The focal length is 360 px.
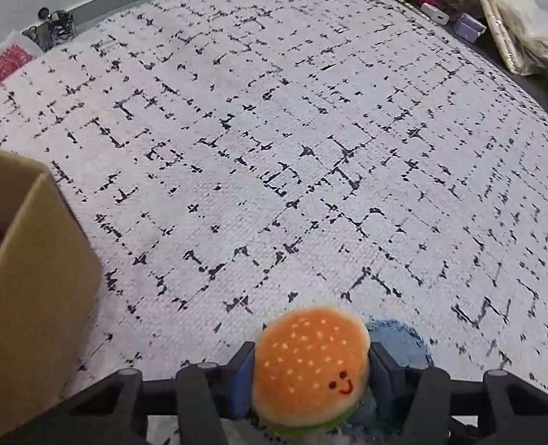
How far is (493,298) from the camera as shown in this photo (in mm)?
211

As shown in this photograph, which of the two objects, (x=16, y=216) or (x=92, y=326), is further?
(x=92, y=326)

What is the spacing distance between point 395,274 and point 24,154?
0.891ft

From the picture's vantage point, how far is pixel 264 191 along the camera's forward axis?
0.738 feet

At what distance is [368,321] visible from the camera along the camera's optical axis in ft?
0.62

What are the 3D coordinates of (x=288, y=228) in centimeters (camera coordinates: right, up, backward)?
(0.8, -0.3, -21.4)

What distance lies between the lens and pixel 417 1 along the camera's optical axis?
57.6 centimetres

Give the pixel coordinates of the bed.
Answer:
(318, 135)

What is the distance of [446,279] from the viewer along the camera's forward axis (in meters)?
0.21

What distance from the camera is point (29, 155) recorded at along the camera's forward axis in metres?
0.22

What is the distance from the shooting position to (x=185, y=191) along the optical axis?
0.714ft

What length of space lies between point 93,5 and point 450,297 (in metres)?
1.41

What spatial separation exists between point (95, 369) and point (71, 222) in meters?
0.08

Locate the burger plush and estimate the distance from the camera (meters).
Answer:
(311,368), 0.118 meters

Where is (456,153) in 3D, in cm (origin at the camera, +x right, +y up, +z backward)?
(15.7, 6.5, -28.6)

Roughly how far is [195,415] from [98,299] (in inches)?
5.27

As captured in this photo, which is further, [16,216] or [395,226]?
[395,226]

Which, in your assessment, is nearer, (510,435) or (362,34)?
(510,435)

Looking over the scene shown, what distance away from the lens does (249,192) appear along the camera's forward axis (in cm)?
22.3
